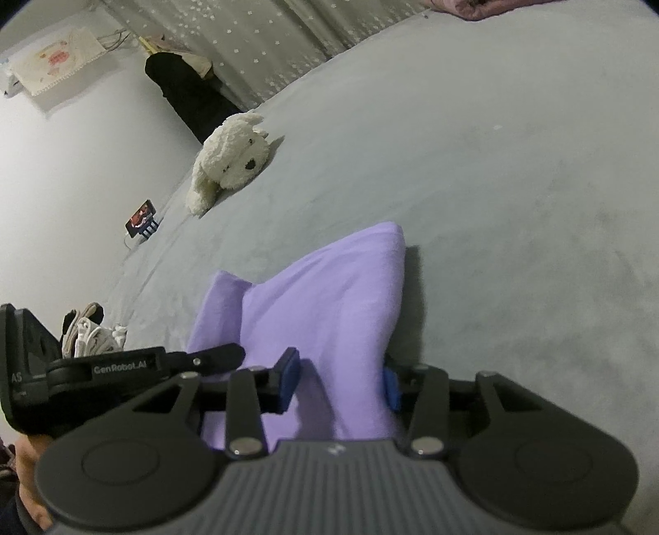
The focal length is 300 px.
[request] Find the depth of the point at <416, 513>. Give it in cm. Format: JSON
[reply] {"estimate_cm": 3.8}
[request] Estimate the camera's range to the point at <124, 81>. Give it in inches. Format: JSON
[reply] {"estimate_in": 71.4}
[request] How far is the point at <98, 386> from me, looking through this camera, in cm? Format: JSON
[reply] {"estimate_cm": 12.0}
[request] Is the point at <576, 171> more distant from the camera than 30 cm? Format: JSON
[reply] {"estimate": false}
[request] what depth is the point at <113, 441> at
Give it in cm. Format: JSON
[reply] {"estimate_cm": 4.7}
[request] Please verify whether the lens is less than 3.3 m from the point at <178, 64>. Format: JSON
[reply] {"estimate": true}
